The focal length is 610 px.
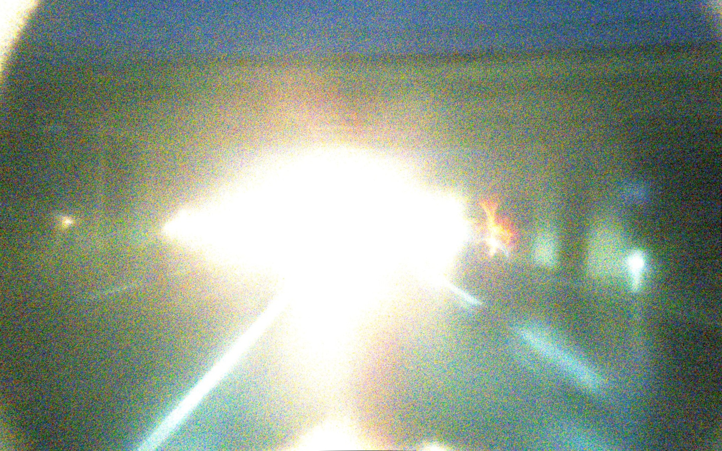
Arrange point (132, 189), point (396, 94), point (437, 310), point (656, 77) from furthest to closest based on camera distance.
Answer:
point (437, 310) > point (132, 189) > point (396, 94) > point (656, 77)

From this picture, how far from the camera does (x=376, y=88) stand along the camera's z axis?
68.3 feet

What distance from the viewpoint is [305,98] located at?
21755 millimetres

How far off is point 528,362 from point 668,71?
11686 millimetres

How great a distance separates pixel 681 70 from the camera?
56.9 ft

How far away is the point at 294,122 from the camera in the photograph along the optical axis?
24.6 m

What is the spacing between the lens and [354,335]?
844cm

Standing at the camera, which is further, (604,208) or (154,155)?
(154,155)

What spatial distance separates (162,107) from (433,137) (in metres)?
11.0

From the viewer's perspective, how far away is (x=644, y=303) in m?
15.4

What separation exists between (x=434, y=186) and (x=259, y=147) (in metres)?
27.3

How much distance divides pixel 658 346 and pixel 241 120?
17478 millimetres

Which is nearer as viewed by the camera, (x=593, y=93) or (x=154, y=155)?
(x=593, y=93)

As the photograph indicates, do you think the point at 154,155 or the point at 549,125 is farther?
the point at 154,155

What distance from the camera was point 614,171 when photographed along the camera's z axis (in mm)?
16141

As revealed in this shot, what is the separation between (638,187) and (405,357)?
11.3 m

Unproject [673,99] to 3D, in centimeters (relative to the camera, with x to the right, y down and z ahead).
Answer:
(782, -298, 1548)

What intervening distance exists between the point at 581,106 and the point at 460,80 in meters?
3.93

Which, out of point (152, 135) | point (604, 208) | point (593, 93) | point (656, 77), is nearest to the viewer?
point (604, 208)

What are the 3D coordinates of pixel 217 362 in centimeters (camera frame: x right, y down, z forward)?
(-156, 141, 636)

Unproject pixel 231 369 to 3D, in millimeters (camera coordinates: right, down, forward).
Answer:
(-1456, 1512, 6521)

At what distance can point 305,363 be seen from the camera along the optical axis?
22.0 feet

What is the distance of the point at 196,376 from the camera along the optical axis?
20.0 ft
